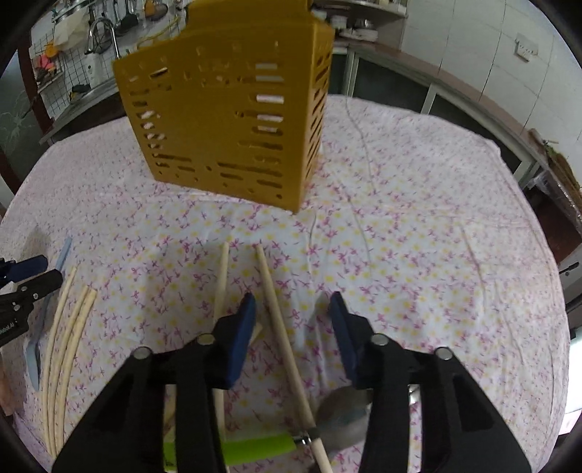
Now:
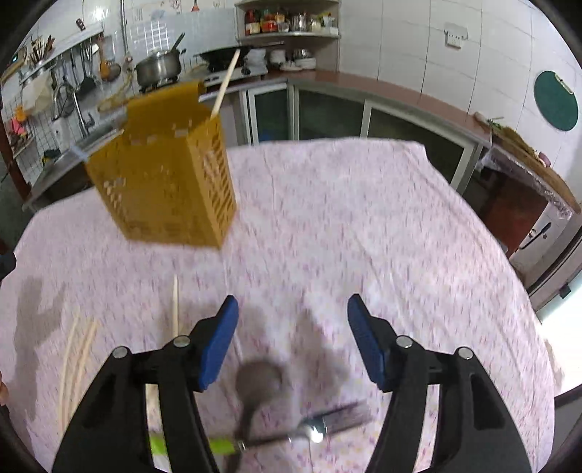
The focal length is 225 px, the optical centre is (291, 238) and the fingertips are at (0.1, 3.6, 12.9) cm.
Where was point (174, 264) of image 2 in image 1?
[223, 222]
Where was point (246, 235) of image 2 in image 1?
[335, 199]
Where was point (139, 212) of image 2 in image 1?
[182, 141]
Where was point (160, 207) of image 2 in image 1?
[220, 137]
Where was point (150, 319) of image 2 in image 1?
[178, 301]
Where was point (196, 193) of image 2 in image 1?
[294, 121]
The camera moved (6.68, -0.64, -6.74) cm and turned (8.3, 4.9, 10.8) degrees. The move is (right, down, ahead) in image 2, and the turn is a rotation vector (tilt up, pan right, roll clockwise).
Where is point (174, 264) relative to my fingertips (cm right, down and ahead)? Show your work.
Match in image 1: (223, 222)
Lens distortion: too large to triangulate
Depth by eye ≈ 22.4 cm
Right of the camera ≈ -13.1 cm
Down from the camera ≈ 2.8 cm
Offset = (right, down, depth) - fingertips = (-13.1, 2.8, 22.4) - (0.1, 3.6, 12.9) = (-13.2, -0.8, 9.5) cm
Is that point where the fingertips would close? no
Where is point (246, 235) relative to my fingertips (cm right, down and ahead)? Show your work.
Match in image 1: (335, 199)
Lens distortion: small
Without the rotation = (335, 199) rotated by (-8.3, -4.9, -10.8) degrees = (310, 227)
Shift in x = 310 - 246 = 64 px
Pixels from centre = 310 - 291 = 19 px
Depth = (focal length * move right - pixels from centre * move ahead) / shift = (225 * 6.68 - 19 * (-6.74)) / 64 = (1503 - (-128.06)) / 64 = 1631.06 / 64 = 25.5 cm
Right of the camera = (x - centre x) * depth / focal length = (246 - 291) * 25.5 / 225 = -5.1 cm
Down from the camera = (y - centre y) * depth / focal length = (235 - 238) * 25.5 / 225 = -0.3 cm
Offset = (right, down, depth) - fingertips = (-5.1, -0.3, 25.5) - (0.1, 3.6, 12.9) = (-5.2, -3.9, 12.6) cm
Is that point where the fingertips would close? no
